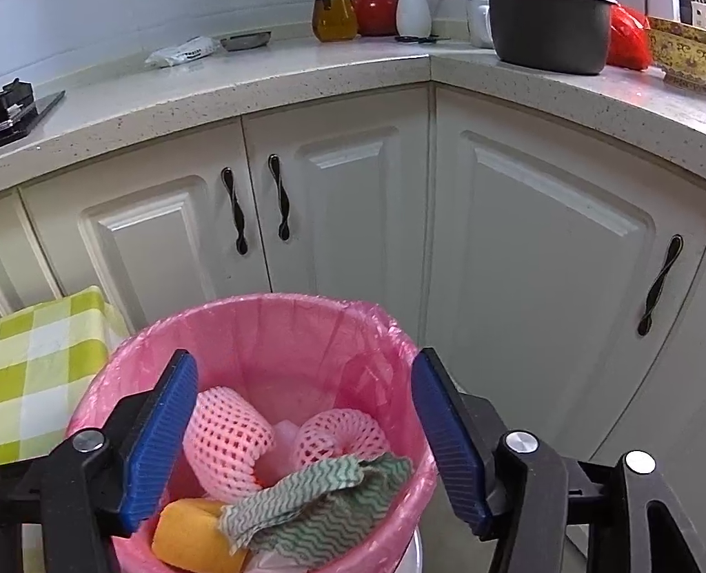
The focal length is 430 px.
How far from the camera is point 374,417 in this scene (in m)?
0.352

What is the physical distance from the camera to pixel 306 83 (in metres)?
0.475

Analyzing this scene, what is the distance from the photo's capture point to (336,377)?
356 mm

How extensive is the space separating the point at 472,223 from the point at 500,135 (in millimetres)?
165

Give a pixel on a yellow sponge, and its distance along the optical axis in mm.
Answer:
(194, 540), 255 mm

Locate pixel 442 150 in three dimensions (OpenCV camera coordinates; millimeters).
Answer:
(147, -213, 644)

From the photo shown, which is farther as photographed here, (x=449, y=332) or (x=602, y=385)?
(x=449, y=332)

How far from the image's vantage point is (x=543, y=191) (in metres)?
0.497

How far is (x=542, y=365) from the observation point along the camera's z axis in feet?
1.995

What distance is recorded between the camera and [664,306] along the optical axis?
1.248ft

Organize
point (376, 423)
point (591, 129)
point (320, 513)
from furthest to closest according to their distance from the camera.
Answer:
1. point (591, 129)
2. point (376, 423)
3. point (320, 513)

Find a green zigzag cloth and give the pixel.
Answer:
(320, 501)

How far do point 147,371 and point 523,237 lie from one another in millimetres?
492

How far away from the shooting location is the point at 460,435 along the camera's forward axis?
0.300 ft

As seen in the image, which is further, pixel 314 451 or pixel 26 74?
pixel 26 74

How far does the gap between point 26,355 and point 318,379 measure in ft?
1.093

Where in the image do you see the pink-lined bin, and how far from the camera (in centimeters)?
(369, 342), 30.5 centimeters

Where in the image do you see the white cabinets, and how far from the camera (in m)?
[541,226], 0.519 m

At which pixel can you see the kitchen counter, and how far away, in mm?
(231, 81), 454 mm

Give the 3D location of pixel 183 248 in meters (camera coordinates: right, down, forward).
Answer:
(-0.229, -0.050, 0.541)

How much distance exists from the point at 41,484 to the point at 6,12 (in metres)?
1.100

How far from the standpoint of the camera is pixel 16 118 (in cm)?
48.7
